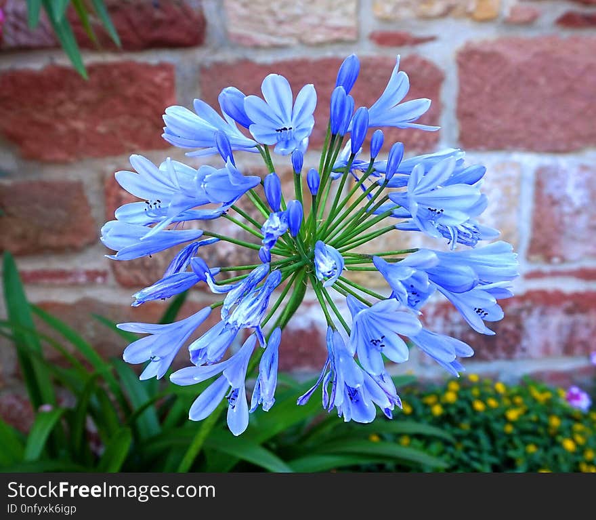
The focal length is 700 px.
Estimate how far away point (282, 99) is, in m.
0.282
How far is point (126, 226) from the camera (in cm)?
28.6
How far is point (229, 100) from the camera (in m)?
0.285
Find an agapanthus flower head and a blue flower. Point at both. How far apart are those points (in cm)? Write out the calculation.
Agapanthus flower head: pixel (307, 248), depth ≈ 29.7 cm
Blue flower: pixel (352, 385), depth ≈ 27.4 cm
Gap across the image ≈ 5.6 cm
Depth gap = 29.7 - 27.4 = 2.3 cm
Total distance = √(gap across the image² + depth gap²) = √(5.6² + 2.3²) = 6.1 cm
